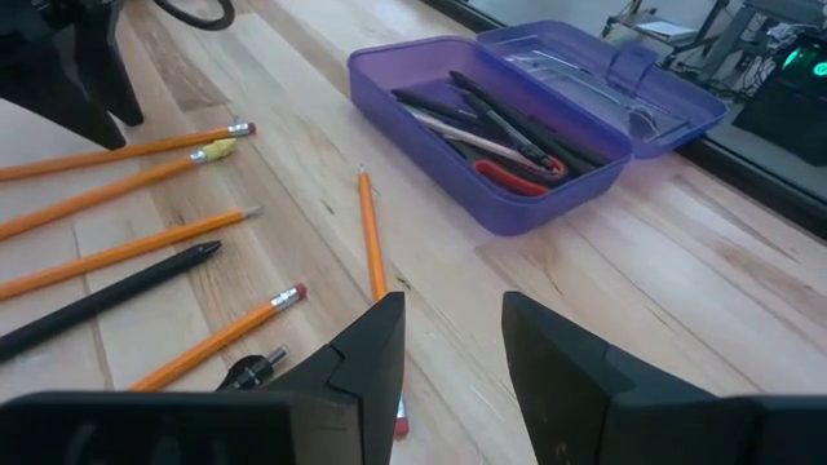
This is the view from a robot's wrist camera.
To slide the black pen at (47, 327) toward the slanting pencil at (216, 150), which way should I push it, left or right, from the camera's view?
Right.
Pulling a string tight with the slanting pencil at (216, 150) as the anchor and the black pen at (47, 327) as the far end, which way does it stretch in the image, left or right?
Left.
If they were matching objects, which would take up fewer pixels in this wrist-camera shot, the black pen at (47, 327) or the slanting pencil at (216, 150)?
The slanting pencil.
